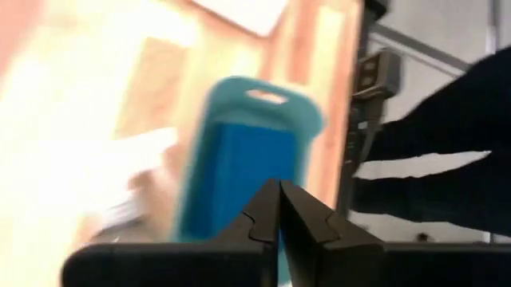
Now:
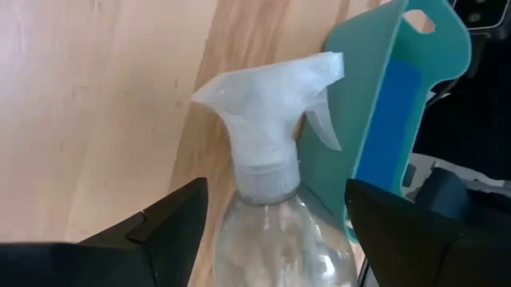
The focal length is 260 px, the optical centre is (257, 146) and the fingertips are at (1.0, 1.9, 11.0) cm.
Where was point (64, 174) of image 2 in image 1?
out of view
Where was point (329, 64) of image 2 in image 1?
[157, 137]
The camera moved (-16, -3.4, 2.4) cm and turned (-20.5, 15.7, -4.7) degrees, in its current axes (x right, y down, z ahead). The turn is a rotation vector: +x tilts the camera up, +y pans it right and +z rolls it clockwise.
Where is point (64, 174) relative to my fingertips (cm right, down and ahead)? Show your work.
In image 1: out of view, so can't triangulate
Depth ≈ 11.9 cm
Right of the camera ≈ -9.0 cm
Down from the camera ≈ 1.3 cm
Offset = (right, down, depth) - fingertips = (-9.0, 1.3, 11.9) - (1.0, 1.9, 11.0) = (-10.0, -0.6, 0.9) cm
Would closing now pinch that exact spot? no
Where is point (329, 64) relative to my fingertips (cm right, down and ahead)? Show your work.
In image 1: (157, 137)
Lens distortion: small
Corrected for the turn = (157, 137) rotated by (20.5, -15.7, 4.7) degrees = (52, 13)
Parallax in x = 52 - 329 = -277 px
Pixels from centre = 52 - 257 = -205 px
Depth = (focal length * move right - pixels from centre * move ahead) / parallax = (260 * (-16) - (-205) * 2.4) / (-277) = (-4160 - (-492)) / (-277) = -3668 / (-277) = 13.2 cm
Right of the camera = (x - centre x) * depth / focal length = (329 - 257) * 13.2 / 260 = 3.7 cm
Down from the camera = (y - centre y) * depth / focal length = (64 - 146) * 13.2 / 260 = -4.2 cm
Offset = (right, down, depth) - fingertips = (3.7, -4.2, 13.2) - (1.0, 1.9, 11.0) = (2.7, -6.1, 2.2) cm
Would closing now pinch that exact spot? no
